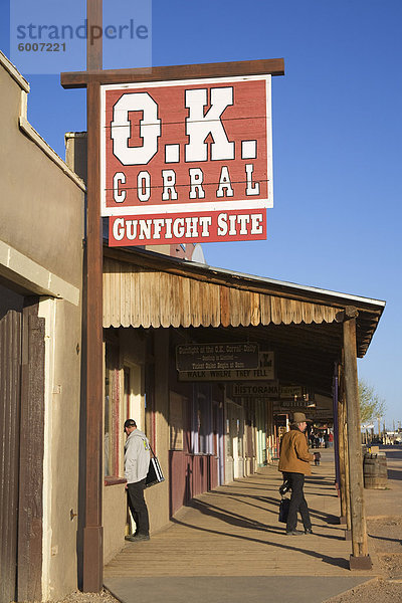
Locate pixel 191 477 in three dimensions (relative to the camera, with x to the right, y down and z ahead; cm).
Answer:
(-20, 370, 1630)

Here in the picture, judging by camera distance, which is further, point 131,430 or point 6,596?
point 131,430

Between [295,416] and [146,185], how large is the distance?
4856 mm

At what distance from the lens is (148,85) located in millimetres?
8562

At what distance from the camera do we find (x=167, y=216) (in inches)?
324

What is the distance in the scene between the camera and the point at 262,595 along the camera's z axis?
724 centimetres

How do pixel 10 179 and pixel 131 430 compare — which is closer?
pixel 10 179

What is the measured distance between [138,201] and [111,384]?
2.86m

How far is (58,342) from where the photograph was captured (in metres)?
7.59

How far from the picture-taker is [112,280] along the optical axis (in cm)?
898

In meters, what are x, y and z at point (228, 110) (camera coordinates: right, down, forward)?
(0.30, -2.06, 8.38)

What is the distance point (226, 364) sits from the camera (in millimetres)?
10789

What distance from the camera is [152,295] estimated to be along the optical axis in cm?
888

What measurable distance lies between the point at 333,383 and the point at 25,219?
11930 millimetres

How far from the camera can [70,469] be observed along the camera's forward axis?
7.75m

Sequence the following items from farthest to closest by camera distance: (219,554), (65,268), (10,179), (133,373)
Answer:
(133,373) > (219,554) > (65,268) > (10,179)

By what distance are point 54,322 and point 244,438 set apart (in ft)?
69.6

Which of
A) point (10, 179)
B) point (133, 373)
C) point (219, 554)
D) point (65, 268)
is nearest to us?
point (10, 179)

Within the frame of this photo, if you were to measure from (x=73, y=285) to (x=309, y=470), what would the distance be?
4.90 metres

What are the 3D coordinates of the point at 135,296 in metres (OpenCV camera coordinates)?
(-0.75, -0.05, 8.90)

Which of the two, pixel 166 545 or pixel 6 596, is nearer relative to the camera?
pixel 6 596

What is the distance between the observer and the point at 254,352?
10.8 metres

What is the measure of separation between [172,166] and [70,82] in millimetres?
1440
